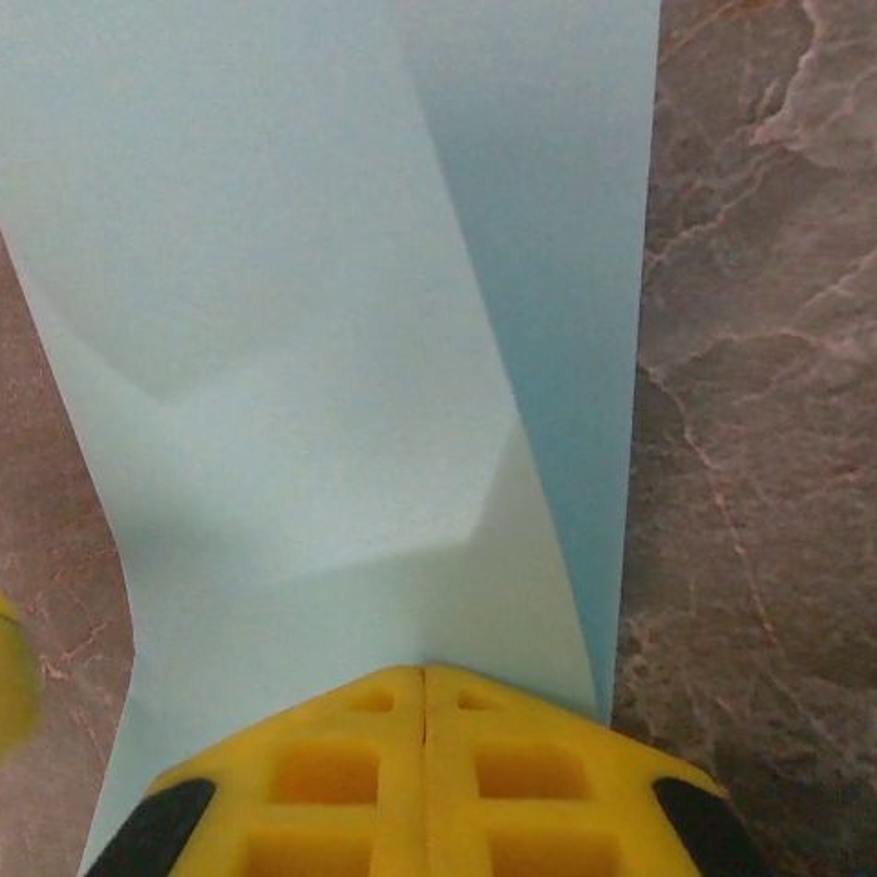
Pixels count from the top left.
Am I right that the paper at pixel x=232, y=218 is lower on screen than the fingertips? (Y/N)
N.
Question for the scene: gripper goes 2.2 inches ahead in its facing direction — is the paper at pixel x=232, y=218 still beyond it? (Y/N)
N.
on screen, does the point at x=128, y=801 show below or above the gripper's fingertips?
Below.
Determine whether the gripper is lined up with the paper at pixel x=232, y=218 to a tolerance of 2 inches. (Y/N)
N.
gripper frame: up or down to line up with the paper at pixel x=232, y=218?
Up.
